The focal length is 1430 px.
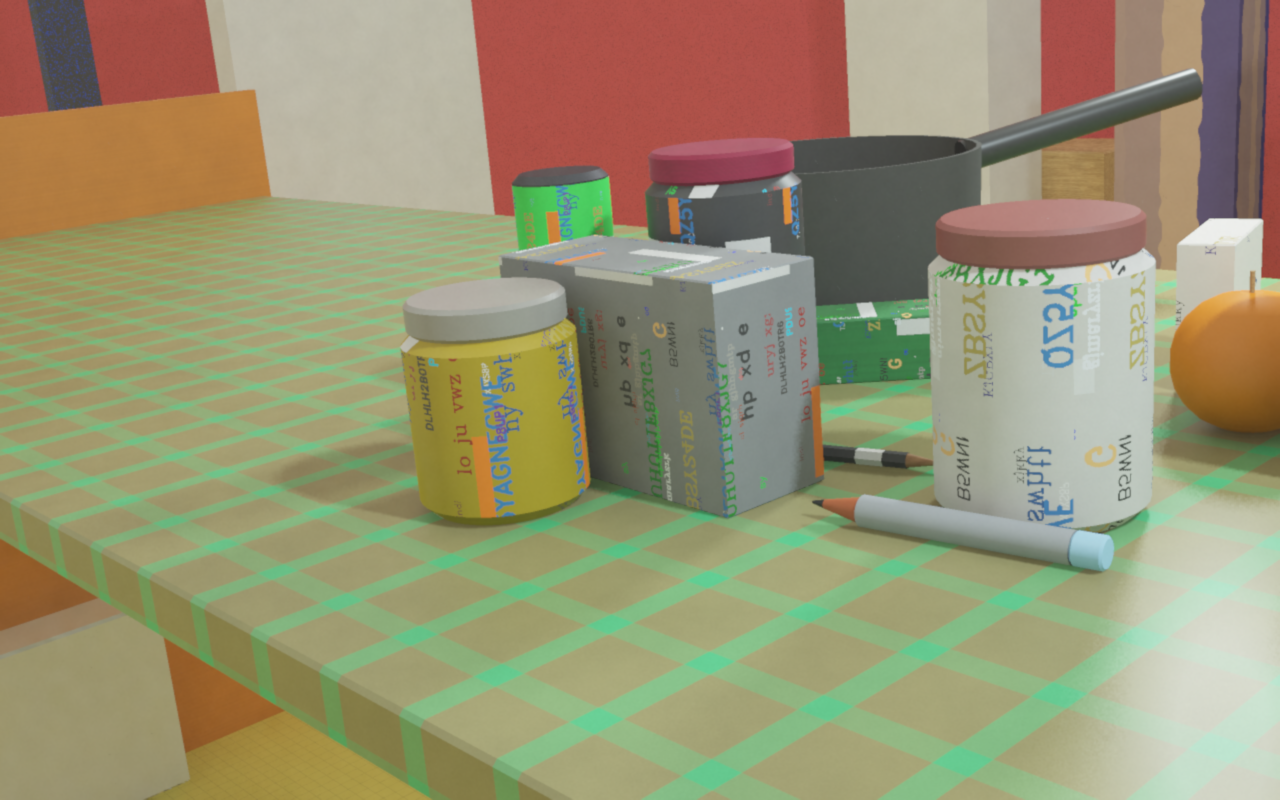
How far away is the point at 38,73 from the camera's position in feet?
13.03

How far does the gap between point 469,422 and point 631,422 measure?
7.9 centimetres

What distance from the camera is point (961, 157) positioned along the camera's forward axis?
860 mm

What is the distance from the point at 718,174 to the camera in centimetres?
68.5

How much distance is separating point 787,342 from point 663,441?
0.07m

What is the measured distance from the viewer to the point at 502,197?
381.3cm

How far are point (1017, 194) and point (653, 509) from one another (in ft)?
8.21

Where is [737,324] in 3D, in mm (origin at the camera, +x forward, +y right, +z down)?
(605, 41, -32)

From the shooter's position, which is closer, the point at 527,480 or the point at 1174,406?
the point at 527,480

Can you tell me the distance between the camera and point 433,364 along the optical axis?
61.6cm

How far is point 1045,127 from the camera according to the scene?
3.090 ft

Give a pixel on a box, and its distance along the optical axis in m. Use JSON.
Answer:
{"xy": [692, 366], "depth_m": 0.613}

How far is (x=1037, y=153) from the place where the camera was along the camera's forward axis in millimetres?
2998

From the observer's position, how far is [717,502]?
622mm

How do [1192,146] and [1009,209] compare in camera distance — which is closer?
[1009,209]

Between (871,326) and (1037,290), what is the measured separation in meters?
0.27

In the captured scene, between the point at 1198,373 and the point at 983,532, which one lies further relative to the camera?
the point at 1198,373

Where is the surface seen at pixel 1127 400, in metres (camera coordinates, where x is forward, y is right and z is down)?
(0.554, 0.190, 0.000)
